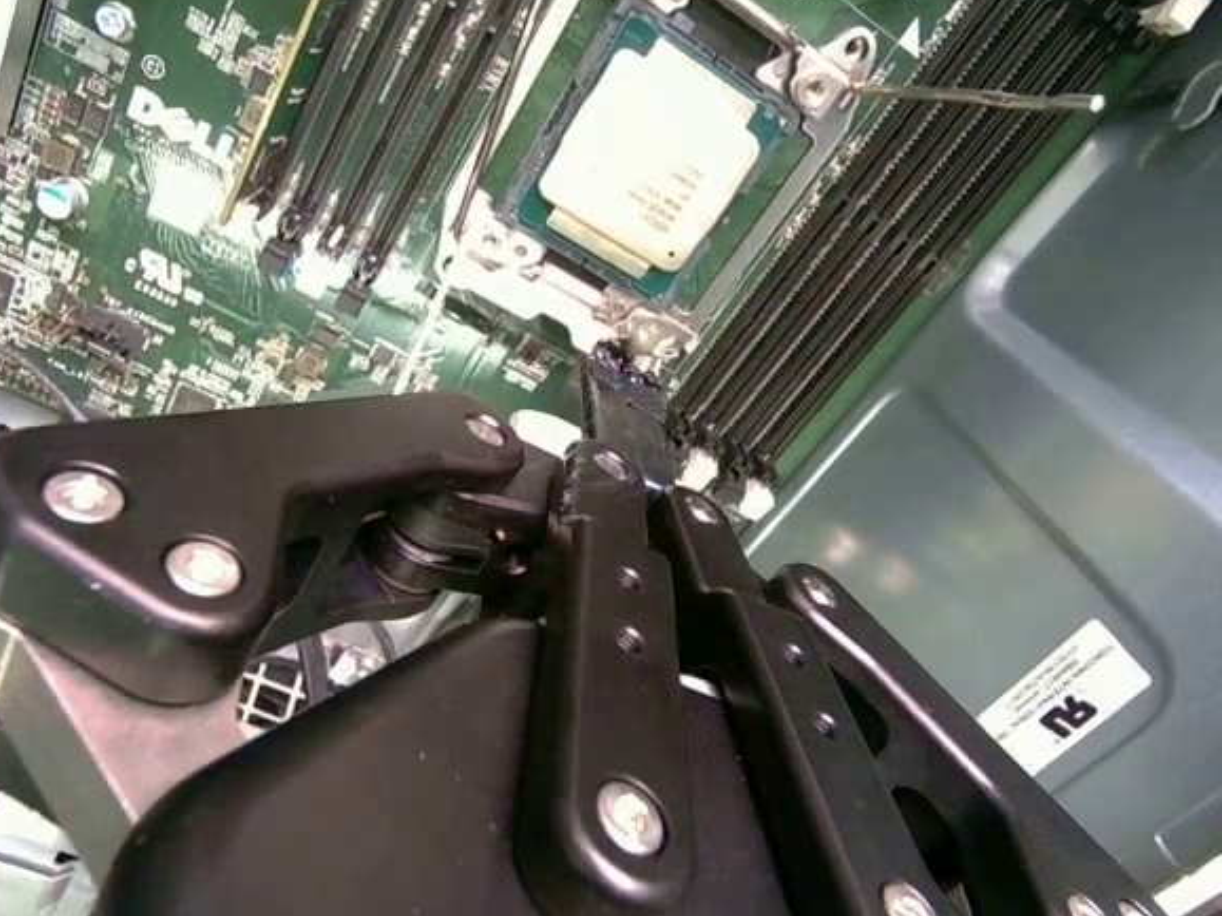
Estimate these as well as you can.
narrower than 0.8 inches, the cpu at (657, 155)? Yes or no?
no

